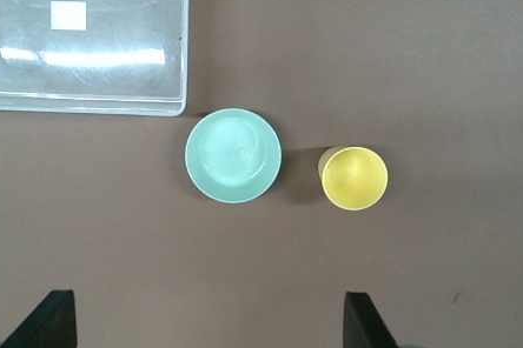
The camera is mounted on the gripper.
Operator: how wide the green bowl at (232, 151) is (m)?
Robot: 0.124 metres
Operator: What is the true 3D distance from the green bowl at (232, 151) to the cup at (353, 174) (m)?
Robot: 0.162 metres
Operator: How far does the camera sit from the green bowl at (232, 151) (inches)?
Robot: 24.2 inches
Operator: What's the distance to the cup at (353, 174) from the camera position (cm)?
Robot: 59.0 centimetres
